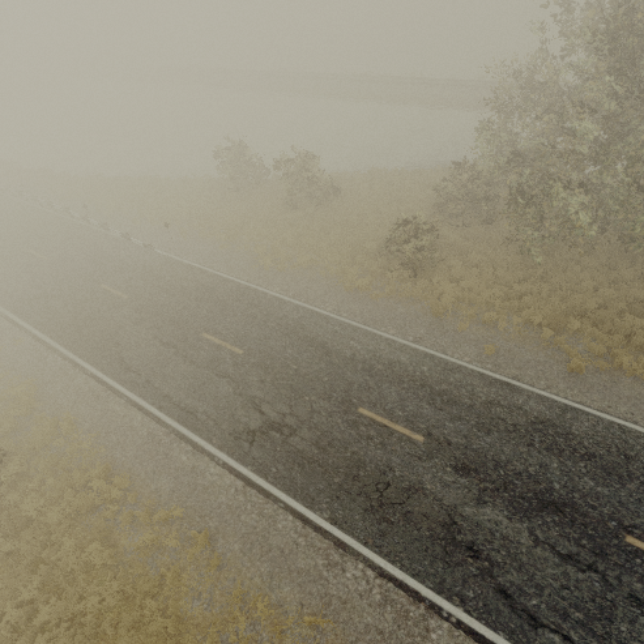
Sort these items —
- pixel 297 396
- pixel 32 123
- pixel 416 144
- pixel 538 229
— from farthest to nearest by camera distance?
pixel 32 123 → pixel 416 144 → pixel 538 229 → pixel 297 396

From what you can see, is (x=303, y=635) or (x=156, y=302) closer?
(x=303, y=635)

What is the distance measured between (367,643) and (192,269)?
1729 cm

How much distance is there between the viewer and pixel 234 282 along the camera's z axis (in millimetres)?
19694

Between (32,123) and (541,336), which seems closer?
(541,336)

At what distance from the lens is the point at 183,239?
23827mm

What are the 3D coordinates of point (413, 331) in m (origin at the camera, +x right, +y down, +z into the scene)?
(3.51, 0.42, 16.25)

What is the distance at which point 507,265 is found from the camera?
18469 millimetres

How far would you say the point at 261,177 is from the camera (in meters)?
27.9

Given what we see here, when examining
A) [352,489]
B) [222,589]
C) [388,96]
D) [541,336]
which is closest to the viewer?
[222,589]

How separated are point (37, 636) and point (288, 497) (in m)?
6.89

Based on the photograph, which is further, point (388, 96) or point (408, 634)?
point (388, 96)

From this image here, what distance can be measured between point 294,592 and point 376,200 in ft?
68.0

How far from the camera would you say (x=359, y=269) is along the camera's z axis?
19924 mm

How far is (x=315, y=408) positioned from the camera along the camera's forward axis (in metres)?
13.4

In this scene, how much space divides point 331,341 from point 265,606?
29.6ft
